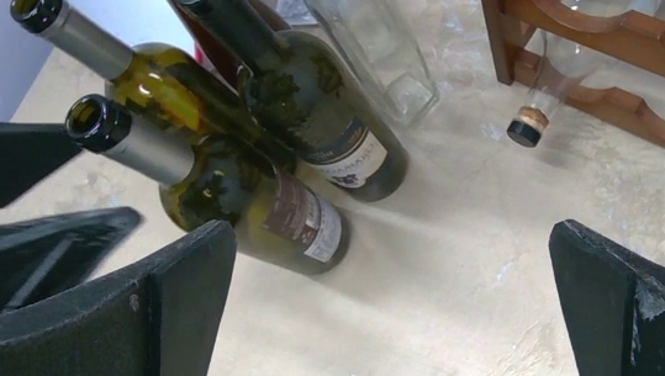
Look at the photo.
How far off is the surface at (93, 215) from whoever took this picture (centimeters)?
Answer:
It's roughly 28.8 centimeters from the lens.
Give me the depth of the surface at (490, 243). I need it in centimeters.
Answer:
It's roughly 47.0 centimeters from the lens.
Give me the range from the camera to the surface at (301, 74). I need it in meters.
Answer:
Estimated at 0.349 meters.
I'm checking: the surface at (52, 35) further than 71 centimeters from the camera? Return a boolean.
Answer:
false
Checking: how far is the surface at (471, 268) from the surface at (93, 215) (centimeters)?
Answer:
Straight line: 31.1 centimeters.
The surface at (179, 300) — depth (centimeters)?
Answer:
It's about 11.8 centimeters away.
